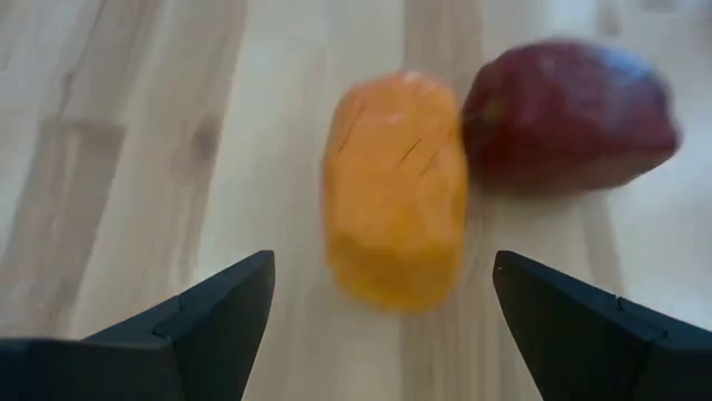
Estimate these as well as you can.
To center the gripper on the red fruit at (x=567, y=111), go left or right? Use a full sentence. To line up with the red fruit at (x=567, y=111), the gripper must shift right.
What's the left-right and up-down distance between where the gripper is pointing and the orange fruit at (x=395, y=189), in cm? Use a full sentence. Pointing the fingers straight at the orange fruit at (x=395, y=189) calls for a shift of 0.2 cm to the right and 1.9 cm up.
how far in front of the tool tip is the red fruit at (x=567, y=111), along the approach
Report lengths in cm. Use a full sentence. Counting only the direction the gripper points, the red fruit at (x=567, y=111) is ahead of the jaw tips by 3.4 cm.
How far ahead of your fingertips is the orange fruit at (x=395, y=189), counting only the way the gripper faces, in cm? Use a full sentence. In the pointing direction, the distance still to close between the jaws and the orange fruit at (x=395, y=189) is 1.7 cm.
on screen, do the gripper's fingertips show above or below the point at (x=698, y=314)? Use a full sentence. The gripper's fingertips appear above the point at (x=698, y=314) in the 2D image.
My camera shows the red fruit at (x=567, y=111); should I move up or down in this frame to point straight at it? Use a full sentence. For the jaws to point directly at the red fruit at (x=567, y=111), the camera frame direction is up.
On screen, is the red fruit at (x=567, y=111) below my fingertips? No.
